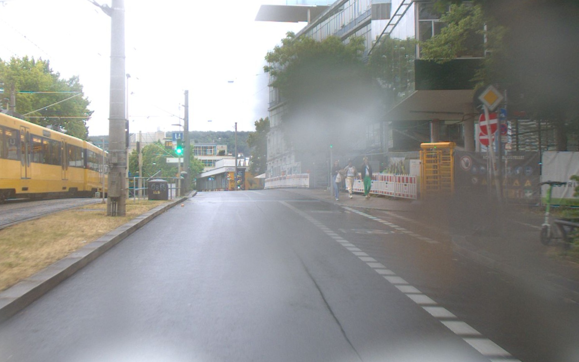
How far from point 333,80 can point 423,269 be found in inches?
1683

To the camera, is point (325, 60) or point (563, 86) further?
point (325, 60)

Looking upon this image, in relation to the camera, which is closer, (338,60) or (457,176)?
(457,176)

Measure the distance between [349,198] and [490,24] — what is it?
20595 mm

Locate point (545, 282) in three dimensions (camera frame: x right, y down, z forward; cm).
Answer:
(347, 130, 925)

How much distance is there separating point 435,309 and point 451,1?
5807 mm

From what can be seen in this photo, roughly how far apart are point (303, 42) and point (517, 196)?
26049 mm

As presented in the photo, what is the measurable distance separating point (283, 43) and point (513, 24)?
132 ft

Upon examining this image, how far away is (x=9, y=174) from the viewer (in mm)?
25384

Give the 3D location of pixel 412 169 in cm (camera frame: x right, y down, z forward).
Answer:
(521, -48, 2862)

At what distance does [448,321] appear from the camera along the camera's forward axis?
6.70 m

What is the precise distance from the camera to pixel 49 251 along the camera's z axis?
10080mm

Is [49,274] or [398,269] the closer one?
[49,274]

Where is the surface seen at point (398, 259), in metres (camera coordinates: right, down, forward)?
(1.84, 1.26, 11.46)

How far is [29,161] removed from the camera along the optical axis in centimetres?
2828

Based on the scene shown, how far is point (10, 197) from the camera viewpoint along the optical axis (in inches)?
1045

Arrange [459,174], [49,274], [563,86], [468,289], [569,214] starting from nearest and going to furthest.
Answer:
1. [49,274]
2. [468,289]
3. [569,214]
4. [563,86]
5. [459,174]

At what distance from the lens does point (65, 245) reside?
1105cm

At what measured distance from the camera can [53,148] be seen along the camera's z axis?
32354mm

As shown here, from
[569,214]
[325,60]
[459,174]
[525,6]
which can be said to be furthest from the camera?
[325,60]

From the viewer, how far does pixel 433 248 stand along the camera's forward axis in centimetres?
1327

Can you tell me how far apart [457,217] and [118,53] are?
442 inches

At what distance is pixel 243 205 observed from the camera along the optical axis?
82.4ft
